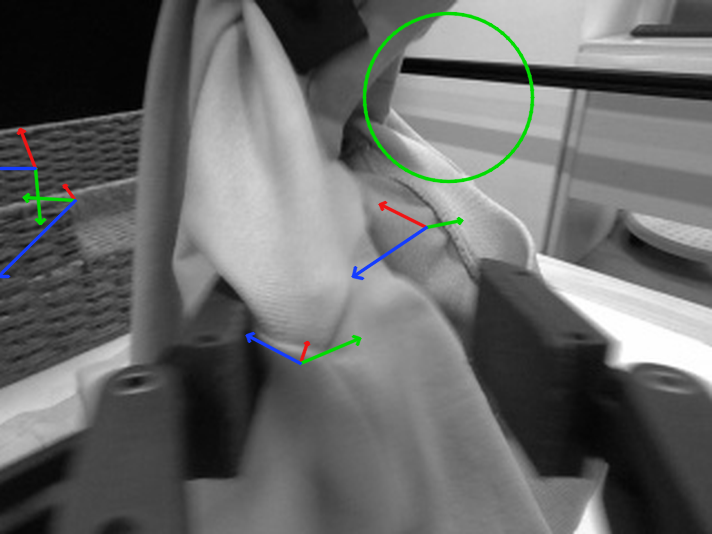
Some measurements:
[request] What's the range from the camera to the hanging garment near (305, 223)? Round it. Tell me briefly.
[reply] Depth: 0.09 m.
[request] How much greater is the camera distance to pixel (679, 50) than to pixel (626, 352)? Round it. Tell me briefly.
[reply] Roughly 0.72 m farther from the camera.
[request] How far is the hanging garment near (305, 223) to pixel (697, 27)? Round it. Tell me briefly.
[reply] Close to 1.55 m.
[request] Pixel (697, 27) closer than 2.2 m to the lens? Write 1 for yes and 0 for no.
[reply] 1
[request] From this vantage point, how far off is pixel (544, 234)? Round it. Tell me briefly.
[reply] Roughly 1.42 m from the viewpoint.
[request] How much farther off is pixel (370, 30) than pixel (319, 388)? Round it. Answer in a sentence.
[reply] The gap is 0.03 m.
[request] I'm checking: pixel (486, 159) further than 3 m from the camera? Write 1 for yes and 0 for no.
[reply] 0
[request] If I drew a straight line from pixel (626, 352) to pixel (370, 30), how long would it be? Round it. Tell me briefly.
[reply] Close to 0.31 m.
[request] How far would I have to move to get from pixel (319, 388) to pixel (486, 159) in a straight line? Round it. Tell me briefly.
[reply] Roughly 1.45 m.
